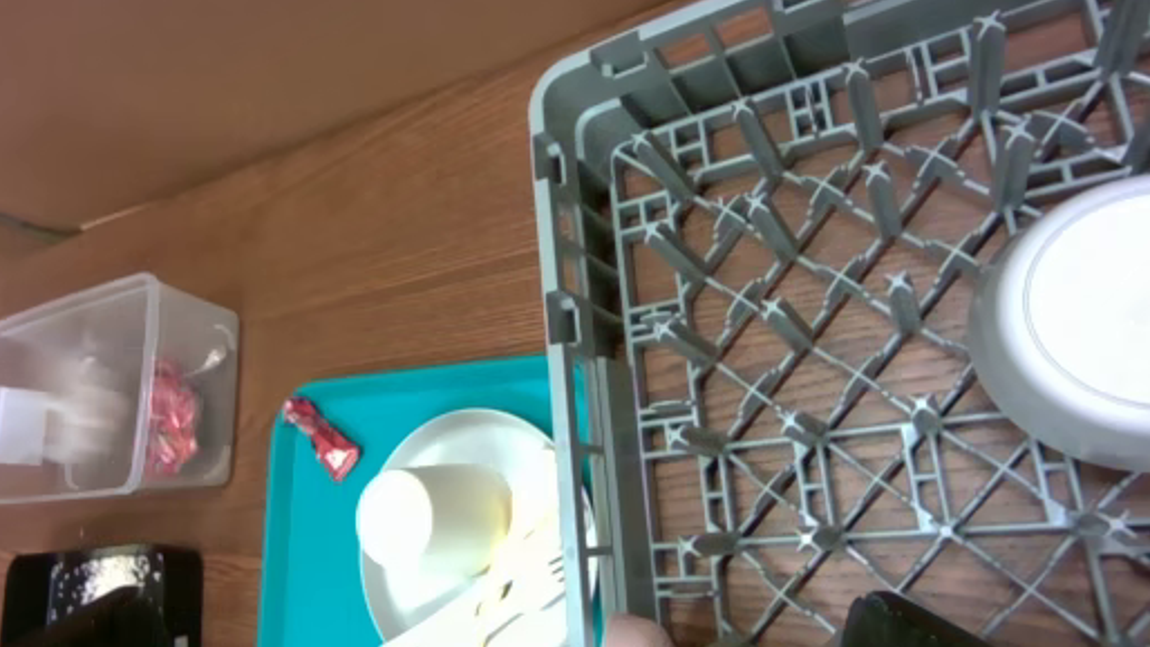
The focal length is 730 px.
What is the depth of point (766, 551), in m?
0.396
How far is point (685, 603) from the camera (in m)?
0.410
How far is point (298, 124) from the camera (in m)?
0.656
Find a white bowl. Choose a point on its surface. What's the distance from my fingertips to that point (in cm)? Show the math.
Where the fingertips would meet: at (499, 628), depth ≈ 9.5 cm
White bowl: at (1124, 323), depth ≈ 26.7 cm
Ahead = object depth - fingertip depth = 26.7 - 9.5 = 17.2 cm
Right of the fingertips ≈ 23.2 cm
Down from the fingertips ≈ -4.9 cm
Distance = √(ahead² + right² + down²) = √(17.2² + 23.2² + (-4.9)²) = 29.3 cm
